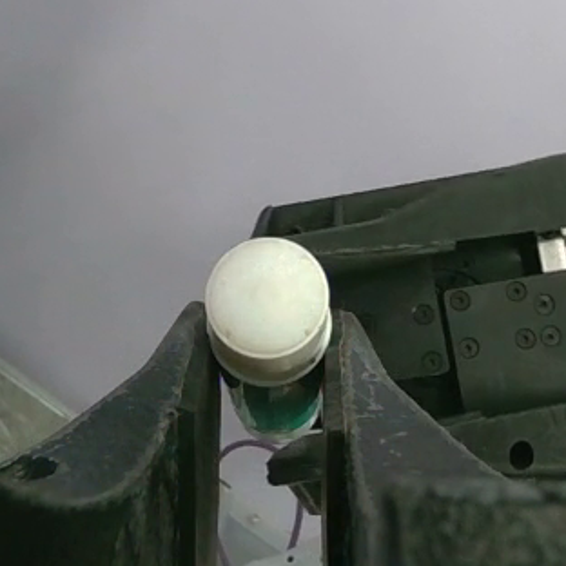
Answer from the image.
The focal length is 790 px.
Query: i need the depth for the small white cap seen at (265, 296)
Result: 110 millimeters
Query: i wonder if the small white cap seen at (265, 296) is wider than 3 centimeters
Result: no
